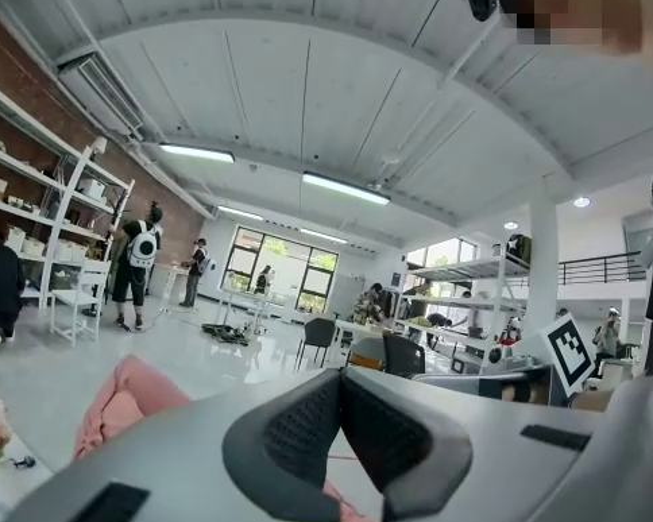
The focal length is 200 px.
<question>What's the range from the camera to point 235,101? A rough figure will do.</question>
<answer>around 207cm</answer>
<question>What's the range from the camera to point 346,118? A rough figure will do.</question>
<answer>around 207cm</answer>
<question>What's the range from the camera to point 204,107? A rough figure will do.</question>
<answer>around 218cm</answer>
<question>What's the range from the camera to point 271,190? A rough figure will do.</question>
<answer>around 447cm</answer>
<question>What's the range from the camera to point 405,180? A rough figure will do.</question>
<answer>around 291cm</answer>
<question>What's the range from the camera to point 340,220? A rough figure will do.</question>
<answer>around 520cm</answer>
